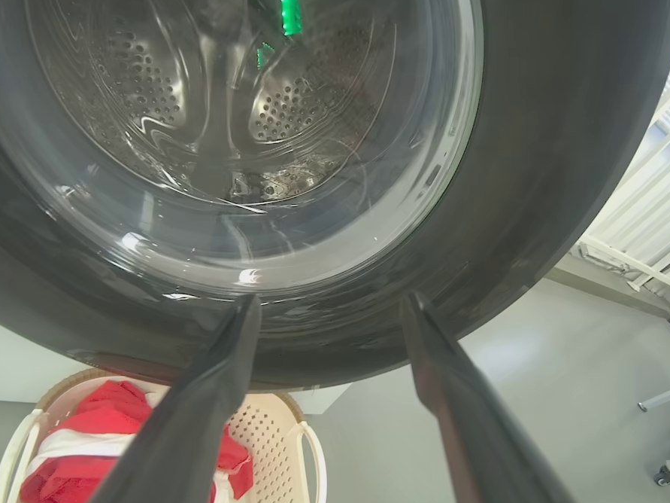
The surface at (405, 449) is how far from the camera?
[a] 388 mm [b] 215 mm [c] 699 mm

c

Given the surface at (405, 419) and the surface at (131, 205), return the one closer to the camera.
[a] the surface at (131, 205) [b] the surface at (405, 419)

a

How far back is the surface at (229, 470) relative to the surface at (40, 199), as seen by the camera?
[a] 90 mm [b] 151 mm

b

Find the distance between the surface at (553, 399) and the camera.
[a] 1080 mm [b] 547 mm [c] 277 mm [d] 140 mm

a

From this vantage point, how far off is the surface at (583, 389)?
[a] 2488 mm [b] 573 mm [c] 1194 mm

c

What is the true 3D distance from the surface at (583, 389) to the surface at (229, 470)?
[a] 1931 mm [b] 4504 mm [c] 1264 mm [d] 2949 mm

c

